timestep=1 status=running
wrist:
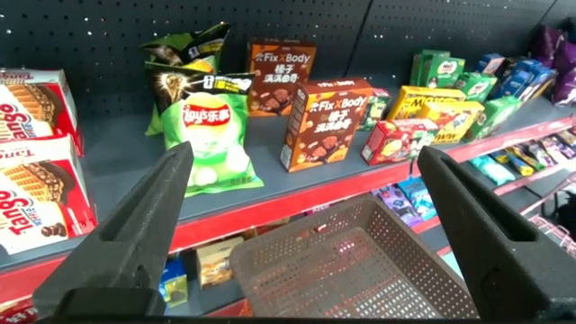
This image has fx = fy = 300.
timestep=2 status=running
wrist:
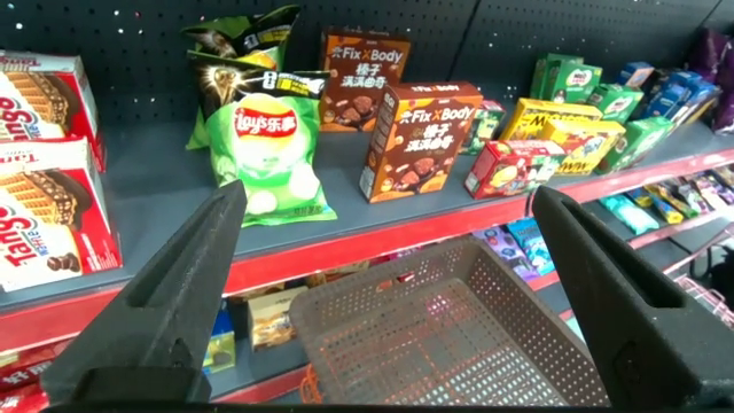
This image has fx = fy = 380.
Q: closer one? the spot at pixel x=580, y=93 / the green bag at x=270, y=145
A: green bag at x=270, y=145
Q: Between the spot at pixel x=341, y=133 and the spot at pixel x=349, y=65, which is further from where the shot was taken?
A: spot at pixel x=341, y=133
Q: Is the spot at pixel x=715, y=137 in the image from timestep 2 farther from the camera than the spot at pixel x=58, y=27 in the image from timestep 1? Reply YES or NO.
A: YES
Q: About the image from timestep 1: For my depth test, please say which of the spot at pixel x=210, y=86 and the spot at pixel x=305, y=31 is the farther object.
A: spot at pixel x=305, y=31
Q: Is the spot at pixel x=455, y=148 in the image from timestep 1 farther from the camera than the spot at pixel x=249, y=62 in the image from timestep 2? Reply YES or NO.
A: YES
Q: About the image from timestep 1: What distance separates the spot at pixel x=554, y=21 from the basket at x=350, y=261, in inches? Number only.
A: 53.0
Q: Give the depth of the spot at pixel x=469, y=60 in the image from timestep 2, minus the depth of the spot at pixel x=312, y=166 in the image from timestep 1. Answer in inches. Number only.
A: 8.0
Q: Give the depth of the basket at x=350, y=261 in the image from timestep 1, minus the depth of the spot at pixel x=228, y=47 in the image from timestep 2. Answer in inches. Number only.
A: 5.5
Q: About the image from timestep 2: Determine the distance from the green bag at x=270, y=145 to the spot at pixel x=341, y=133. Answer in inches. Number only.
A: 9.7
